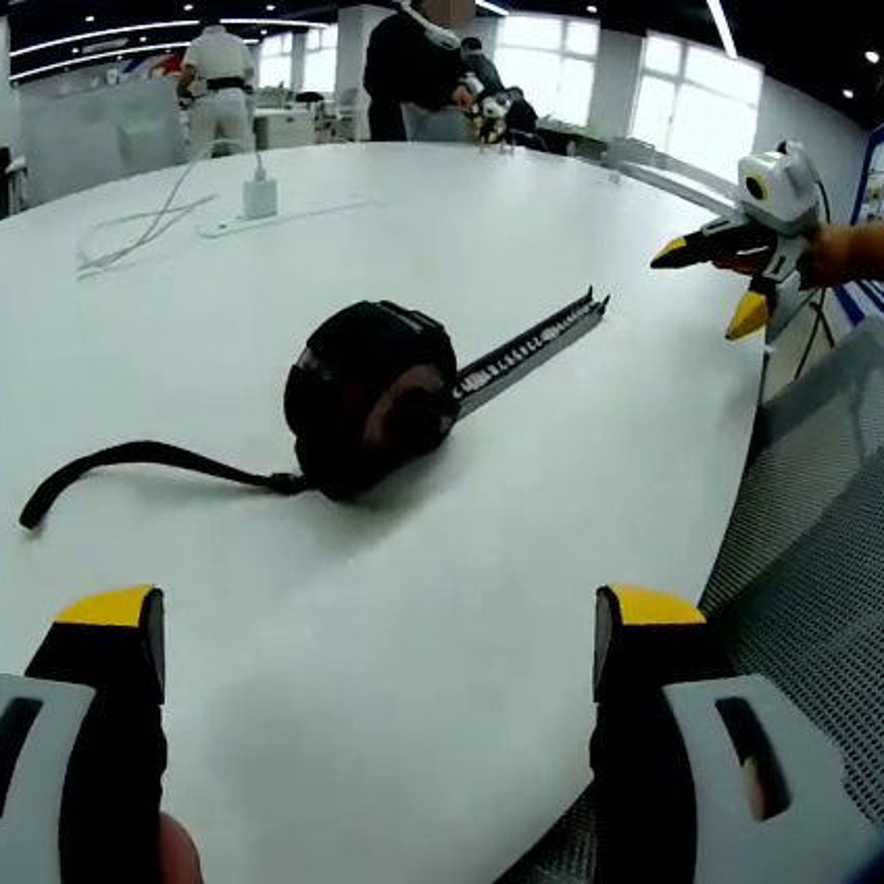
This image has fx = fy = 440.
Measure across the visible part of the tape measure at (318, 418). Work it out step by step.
Physical span ≈ 6.6 cm
Opposite edges: (291, 369), (360, 491)
Span in the image = √((360 − 291)² + (491 − 369)²) = 140 px
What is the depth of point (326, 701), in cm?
13.6
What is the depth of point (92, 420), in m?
0.238
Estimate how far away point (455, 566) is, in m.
0.191
